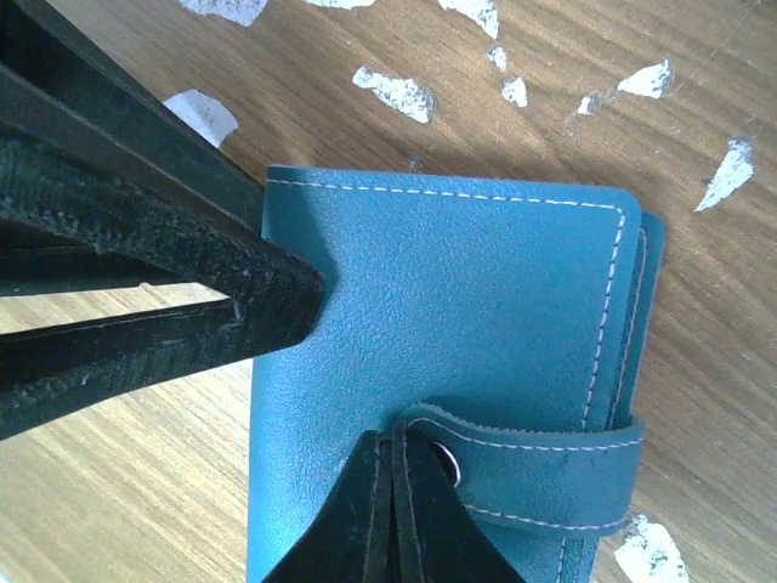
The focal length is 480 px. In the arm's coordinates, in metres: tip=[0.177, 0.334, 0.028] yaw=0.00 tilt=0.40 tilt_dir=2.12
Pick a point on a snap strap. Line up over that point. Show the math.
Snap strap: at (565, 485)
Where the gripper would land: (409, 422)
Error right in the picture: about 0.033 m
Error up in the picture: about -0.001 m
Picture right, in the arm's axes = (cos(yaw), sin(yaw)) = (cos(0.00), sin(0.00)) = (1.000, 0.000)
Picture up, in the arm's axes = (-sin(yaw), cos(yaw)) = (0.000, 1.000)
Move = error right * picture right + error up * picture up = 0.033 * (1.000, 0.000) + (-0.001) * (0.000, 1.000) = (0.033, -0.001) m
Target = tip + move = (0.177, 0.334) + (0.033, -0.001) = (0.210, 0.333) m
Length of the move = sqrt(0.033^2 + (-0.001)^2) = 0.033 m
Lined up before the move (within 0.02 m)? 0.033 >= 0.02, so no
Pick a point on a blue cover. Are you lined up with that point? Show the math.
Blue cover: at (483, 321)
Where the gripper would land: (409, 422)
Error right in the picture: about 0.018 m
Error up in the picture: about 0.028 m
Picture right, in the arm's axes = (cos(yaw), sin(yaw)) = (cos(0.00), sin(0.00)) = (1.000, 0.000)
Picture up, in the arm's axes = (-sin(yaw), cos(yaw)) = (0.000, 1.000)
Move = error right * picture right + error up * picture up = 0.018 * (1.000, 0.000) + 0.028 * (0.000, 1.000) = (0.018, 0.028) m
Target = tip + move = (0.177, 0.334) + (0.018, 0.028) = (0.195, 0.362) m
Length of the move = sqrt(0.018^2 + 0.028^2) = 0.033 m
Lined up (within 0.02 m)? 0.033 >= 0.02, so no
